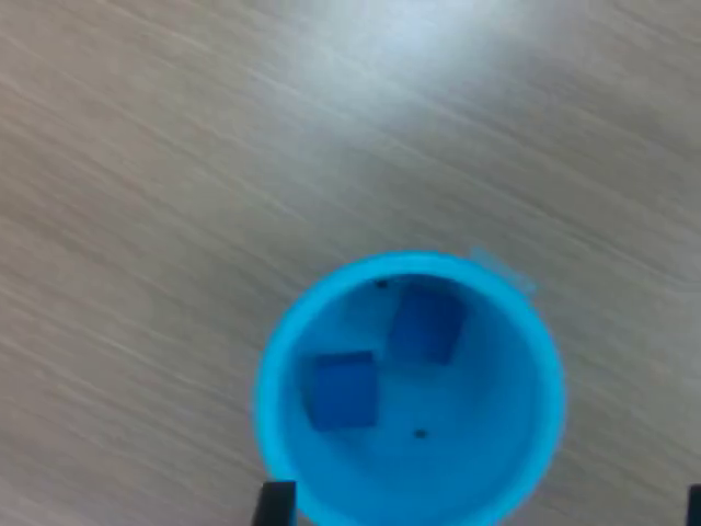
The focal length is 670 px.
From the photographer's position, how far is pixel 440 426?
0.943 ft

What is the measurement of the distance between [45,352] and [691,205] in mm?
285

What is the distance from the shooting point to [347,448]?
0.277m

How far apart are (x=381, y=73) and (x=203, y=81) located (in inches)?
2.99

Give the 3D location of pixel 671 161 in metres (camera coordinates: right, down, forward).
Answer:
(0.133, -0.043, 0.280)

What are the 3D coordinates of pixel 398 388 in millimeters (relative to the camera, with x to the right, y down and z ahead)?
(21, 53, 289)

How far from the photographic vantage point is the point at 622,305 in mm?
286

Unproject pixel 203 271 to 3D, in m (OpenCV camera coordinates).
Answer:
(-0.064, 0.003, 0.294)

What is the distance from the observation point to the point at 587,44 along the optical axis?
27.7 centimetres

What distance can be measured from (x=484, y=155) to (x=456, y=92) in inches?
1.13

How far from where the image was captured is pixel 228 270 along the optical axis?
0.962 ft

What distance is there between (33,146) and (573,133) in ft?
0.755

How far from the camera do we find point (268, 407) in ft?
0.728

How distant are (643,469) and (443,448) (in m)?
0.090

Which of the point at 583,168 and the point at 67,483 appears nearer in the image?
the point at 583,168

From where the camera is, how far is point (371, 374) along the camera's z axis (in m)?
0.261

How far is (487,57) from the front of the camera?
28.0 centimetres

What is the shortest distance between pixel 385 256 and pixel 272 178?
91 mm

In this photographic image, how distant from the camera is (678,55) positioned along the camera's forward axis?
276 mm
